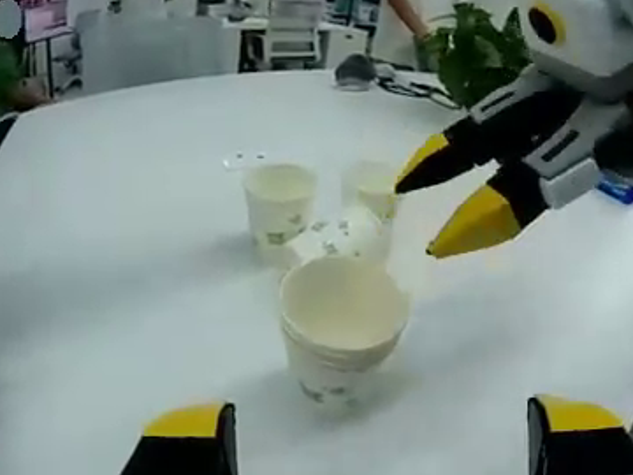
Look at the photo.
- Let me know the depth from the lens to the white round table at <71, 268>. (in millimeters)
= 358
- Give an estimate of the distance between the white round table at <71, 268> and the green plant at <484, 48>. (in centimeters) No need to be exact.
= 82
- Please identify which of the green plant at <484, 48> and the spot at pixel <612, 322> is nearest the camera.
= spot at pixel <612, 322>
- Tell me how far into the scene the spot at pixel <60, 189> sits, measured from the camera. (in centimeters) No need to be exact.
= 48
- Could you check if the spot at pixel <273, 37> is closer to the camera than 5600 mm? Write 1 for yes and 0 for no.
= 1
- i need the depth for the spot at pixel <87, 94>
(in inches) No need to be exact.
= 34
